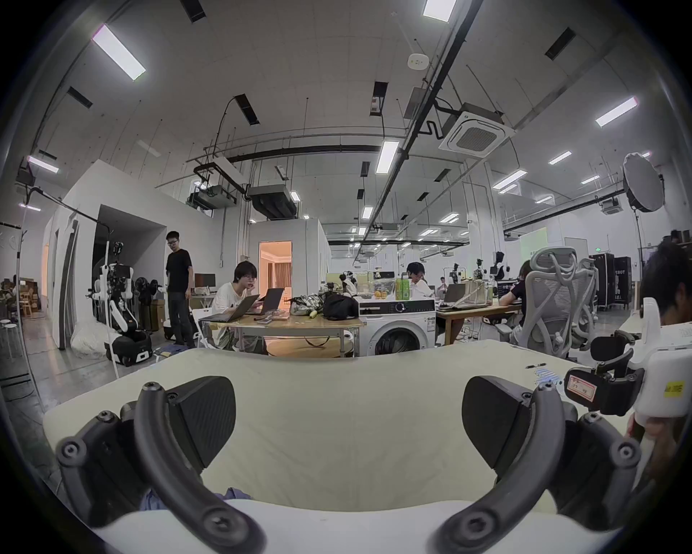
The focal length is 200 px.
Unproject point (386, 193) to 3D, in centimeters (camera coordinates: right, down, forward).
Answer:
(121.4, -256.3, 581.0)

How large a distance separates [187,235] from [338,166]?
5432mm

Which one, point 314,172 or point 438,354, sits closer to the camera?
point 438,354

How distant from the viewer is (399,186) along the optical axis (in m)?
7.988

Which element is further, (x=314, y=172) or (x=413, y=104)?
(x=314, y=172)

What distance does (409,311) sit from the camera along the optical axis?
4.676 ft

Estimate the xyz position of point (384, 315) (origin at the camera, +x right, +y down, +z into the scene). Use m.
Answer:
(0.270, 0.263, 1.417)

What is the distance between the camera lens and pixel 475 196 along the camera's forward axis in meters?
5.751

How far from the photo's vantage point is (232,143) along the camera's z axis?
181.15 inches

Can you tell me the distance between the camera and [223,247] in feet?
18.032

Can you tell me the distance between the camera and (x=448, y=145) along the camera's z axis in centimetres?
278.7

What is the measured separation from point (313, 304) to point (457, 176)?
8214mm

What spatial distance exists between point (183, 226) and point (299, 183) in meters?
4.721

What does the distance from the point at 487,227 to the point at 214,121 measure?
8.777m

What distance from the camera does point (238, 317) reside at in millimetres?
1292

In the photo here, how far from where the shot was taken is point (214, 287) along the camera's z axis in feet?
16.779

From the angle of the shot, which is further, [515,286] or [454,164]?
[454,164]

